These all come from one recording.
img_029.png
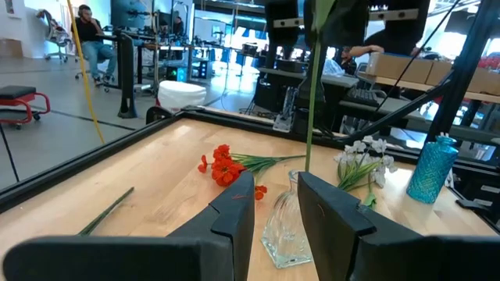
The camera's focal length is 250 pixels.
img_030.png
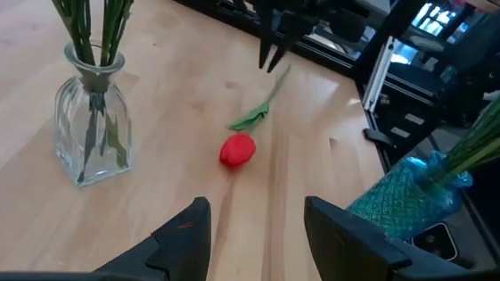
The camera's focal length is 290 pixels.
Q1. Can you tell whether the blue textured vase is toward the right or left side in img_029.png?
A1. right

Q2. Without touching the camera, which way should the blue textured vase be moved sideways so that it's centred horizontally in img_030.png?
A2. left

